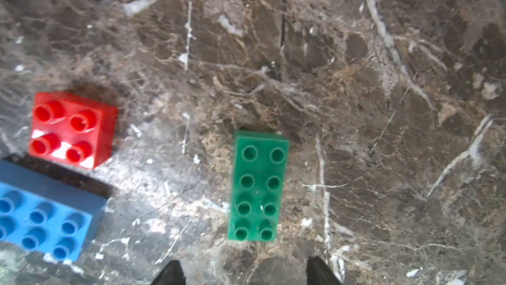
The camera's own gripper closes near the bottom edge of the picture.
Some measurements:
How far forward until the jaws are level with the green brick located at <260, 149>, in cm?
5.3
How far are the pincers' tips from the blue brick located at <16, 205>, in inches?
5.0
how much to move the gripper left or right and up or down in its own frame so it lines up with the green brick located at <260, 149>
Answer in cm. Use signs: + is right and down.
[0.8, -2.8]
